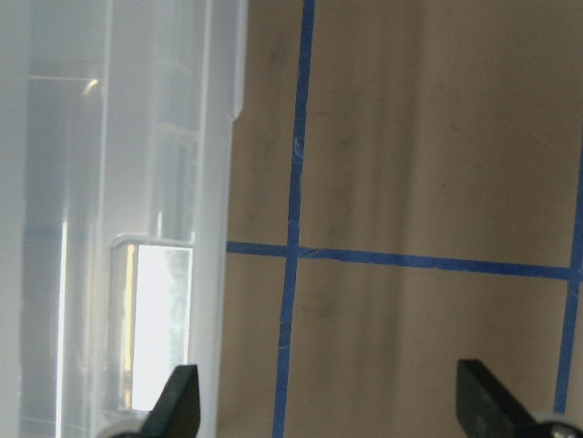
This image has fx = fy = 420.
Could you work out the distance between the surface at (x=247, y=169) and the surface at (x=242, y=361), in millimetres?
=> About 170 millimetres apart.
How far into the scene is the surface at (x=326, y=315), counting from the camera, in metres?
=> I'd estimate 0.370 metres.
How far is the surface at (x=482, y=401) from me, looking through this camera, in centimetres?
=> The surface at (x=482, y=401) sits about 12.5 centimetres away.
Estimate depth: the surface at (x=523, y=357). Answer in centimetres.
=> I'd estimate 36.3 centimetres.
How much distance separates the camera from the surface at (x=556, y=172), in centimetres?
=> Maybe 35.4 centimetres.
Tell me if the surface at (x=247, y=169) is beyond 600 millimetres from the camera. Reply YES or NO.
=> NO
